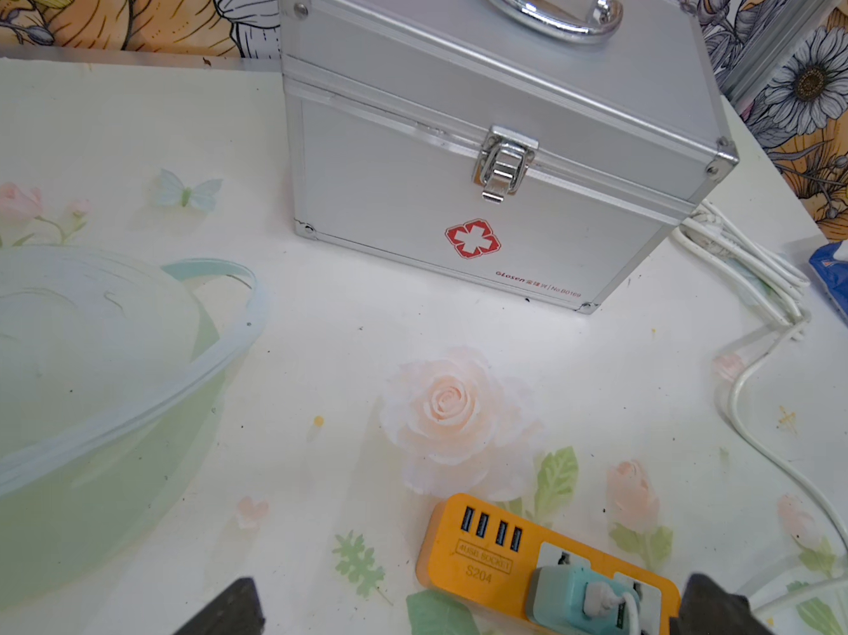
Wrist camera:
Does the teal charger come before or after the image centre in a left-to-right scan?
after
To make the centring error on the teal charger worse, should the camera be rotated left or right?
left
